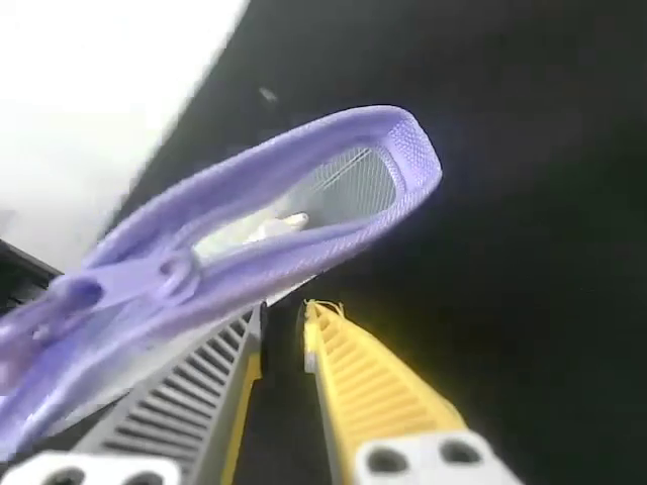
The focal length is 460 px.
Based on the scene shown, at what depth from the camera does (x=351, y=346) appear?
0.362 feet

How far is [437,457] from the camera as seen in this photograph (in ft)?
0.25

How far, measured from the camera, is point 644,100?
0.705 ft

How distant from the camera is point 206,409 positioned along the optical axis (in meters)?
0.09

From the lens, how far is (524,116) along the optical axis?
252 mm

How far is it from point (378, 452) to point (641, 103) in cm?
22.4

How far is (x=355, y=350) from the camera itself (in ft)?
0.36

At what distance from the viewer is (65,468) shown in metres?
0.07

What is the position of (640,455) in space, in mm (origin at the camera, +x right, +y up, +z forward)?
(113, -76, 157)

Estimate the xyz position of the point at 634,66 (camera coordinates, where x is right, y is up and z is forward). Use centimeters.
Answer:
(15.8, 8.4, 22.5)

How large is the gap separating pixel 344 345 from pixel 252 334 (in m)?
0.02

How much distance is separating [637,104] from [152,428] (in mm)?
245

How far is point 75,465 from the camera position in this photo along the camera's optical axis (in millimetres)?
71

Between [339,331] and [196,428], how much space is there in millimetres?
46

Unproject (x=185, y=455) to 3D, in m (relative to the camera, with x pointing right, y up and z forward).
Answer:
(-0.022, -0.037, 0.079)

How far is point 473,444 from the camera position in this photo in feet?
0.25

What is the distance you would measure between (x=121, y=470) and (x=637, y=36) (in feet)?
0.94
